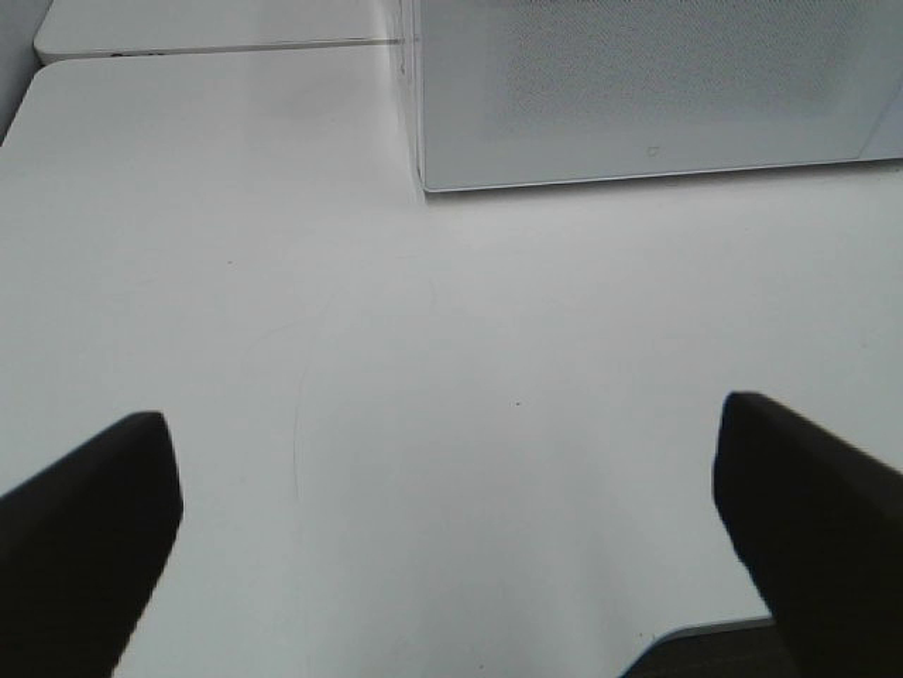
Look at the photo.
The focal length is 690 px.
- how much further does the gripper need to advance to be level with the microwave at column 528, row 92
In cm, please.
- I'd say 41.9 centimetres.
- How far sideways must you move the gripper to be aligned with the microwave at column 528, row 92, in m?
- 0.063 metres to the right, more or less.
